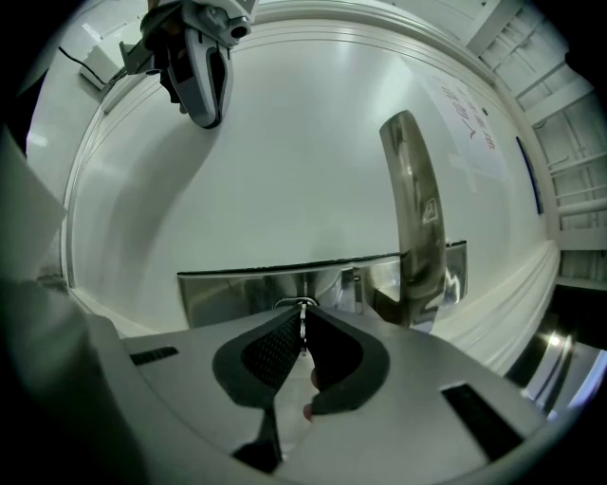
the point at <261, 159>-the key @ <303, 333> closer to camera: The key @ <303, 333>
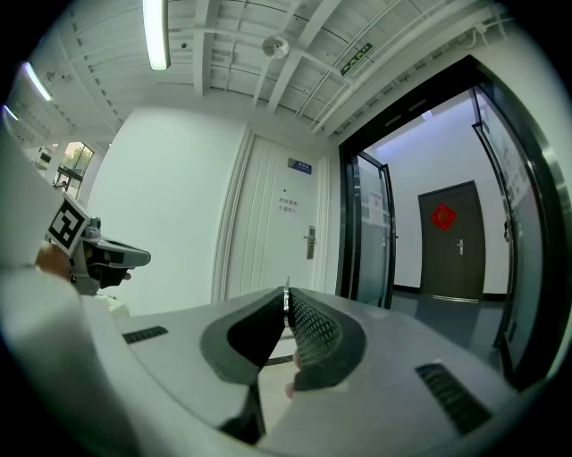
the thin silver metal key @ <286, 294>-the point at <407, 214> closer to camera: The thin silver metal key @ <286, 294>
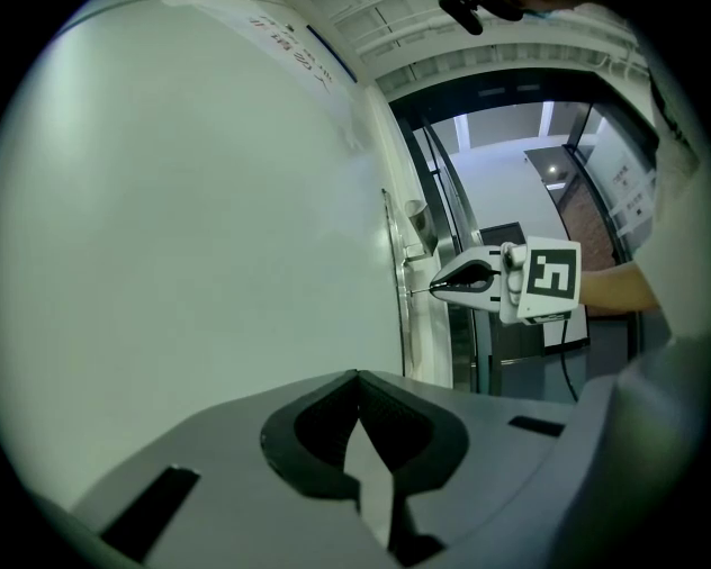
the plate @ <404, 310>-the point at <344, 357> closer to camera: The point at <344, 357>
